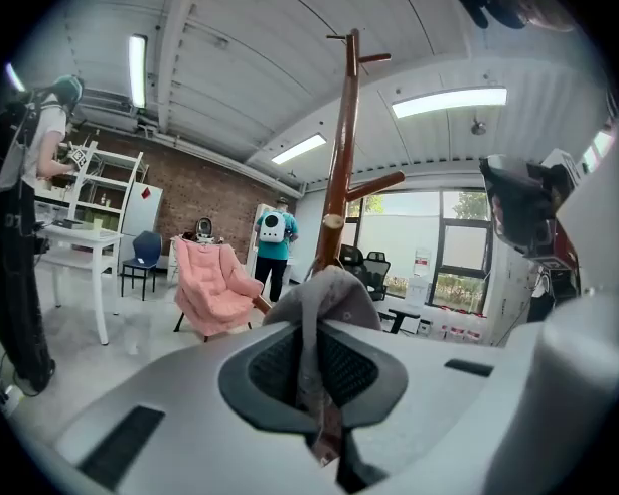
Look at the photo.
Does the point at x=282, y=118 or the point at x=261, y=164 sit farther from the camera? The point at x=261, y=164.
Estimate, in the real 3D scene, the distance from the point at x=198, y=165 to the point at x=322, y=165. Around 2.74 metres.
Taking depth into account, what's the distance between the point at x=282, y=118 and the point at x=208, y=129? Around 1.51 metres.
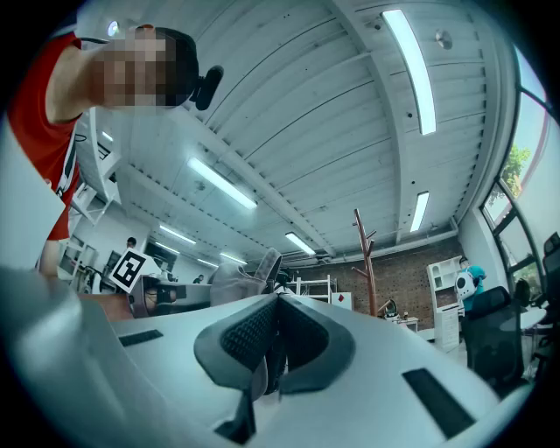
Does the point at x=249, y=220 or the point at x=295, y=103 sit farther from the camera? The point at x=249, y=220.
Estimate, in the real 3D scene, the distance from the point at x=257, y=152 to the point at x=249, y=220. Around 1.75 metres.
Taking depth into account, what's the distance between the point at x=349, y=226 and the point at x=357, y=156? Around 1.75 metres.
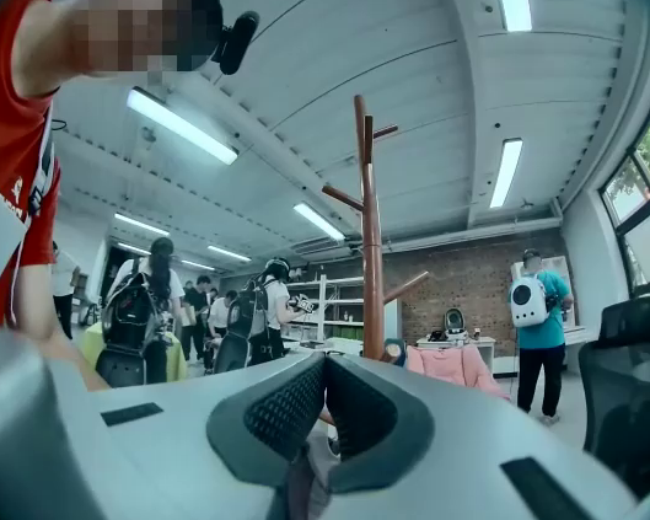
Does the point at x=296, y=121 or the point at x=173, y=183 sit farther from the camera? The point at x=173, y=183.
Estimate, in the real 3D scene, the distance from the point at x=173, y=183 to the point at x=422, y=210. Around 4.14 metres.
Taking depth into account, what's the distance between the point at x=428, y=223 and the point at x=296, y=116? Around 2.94 metres.
